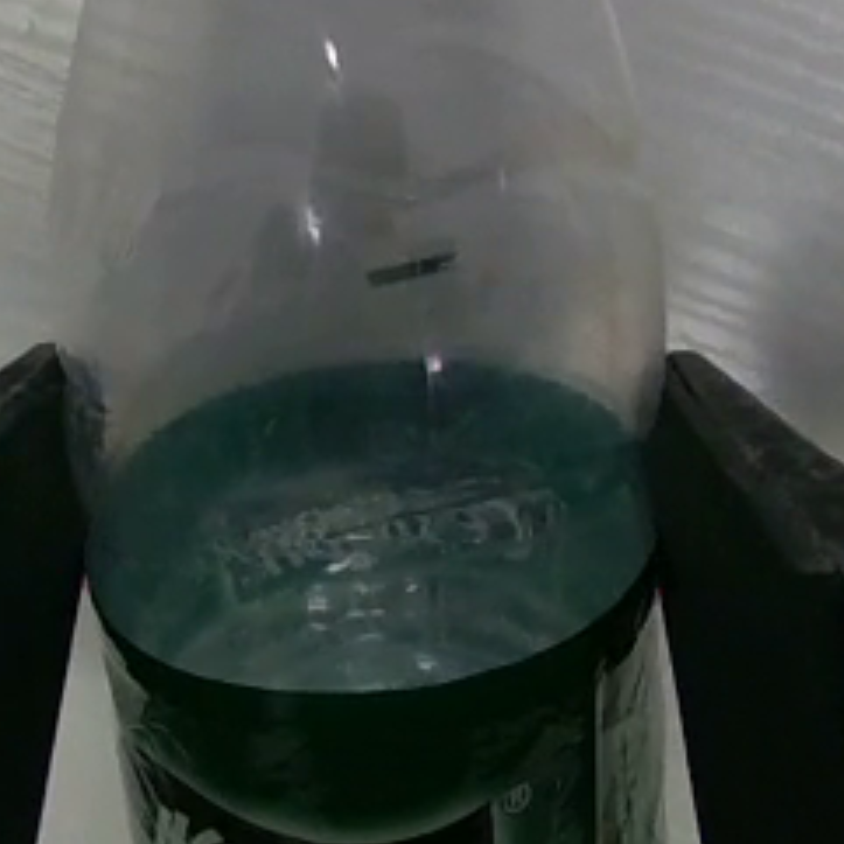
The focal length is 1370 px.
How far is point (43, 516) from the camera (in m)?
0.127
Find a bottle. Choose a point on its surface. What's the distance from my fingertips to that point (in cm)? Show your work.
Where the fingertips would meet: at (376, 372), depth ≈ 14.9 cm
Bottle: at (344, 691), depth ≈ 11.5 cm
Forward = object depth - fingertip depth = 11.5 - 14.9 = -3.4 cm
Right of the fingertips ≈ -0.1 cm
Down from the fingertips ≈ 2.3 cm
Straight-line distance = sqrt(forward^2 + right^2 + down^2) = sqrt((-3.4)^2 + (-0.1)^2 + 2.3^2) = 4.1 cm
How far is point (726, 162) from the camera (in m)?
0.165
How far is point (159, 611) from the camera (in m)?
0.120
